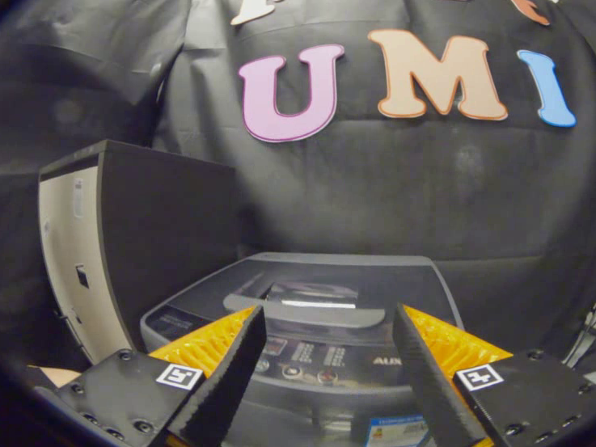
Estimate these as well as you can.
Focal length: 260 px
How far from the camera would you say the square black-and-white marker near x=179, y=376 is (metres)?
=> Roughly 0.069 meters from the viewpoint.
Along the viewing direction, how far away is the washing machine near x=332, y=327 (metres)?
=> Close to 0.258 meters.
How far away does the point at x=466, y=373 sit from the point where this was shot (metres)?
=> Somewhere near 0.061 meters.
the point at x=338, y=227 vs the point at x=179, y=319, which is further away
=> That would be the point at x=338, y=227.
